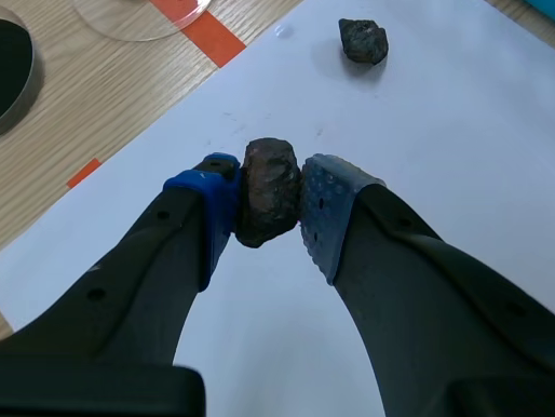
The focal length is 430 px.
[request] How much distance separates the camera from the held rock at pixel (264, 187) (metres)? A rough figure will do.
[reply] 0.12 metres
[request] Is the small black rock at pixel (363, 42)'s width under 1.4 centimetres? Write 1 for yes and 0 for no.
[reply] 0
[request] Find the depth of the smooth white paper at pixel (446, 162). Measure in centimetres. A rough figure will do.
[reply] 21 centimetres
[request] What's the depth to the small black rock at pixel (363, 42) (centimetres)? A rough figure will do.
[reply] 21 centimetres
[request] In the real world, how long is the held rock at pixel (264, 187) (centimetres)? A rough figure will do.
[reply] 3 centimetres
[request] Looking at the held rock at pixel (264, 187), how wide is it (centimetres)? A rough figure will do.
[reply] 2 centimetres
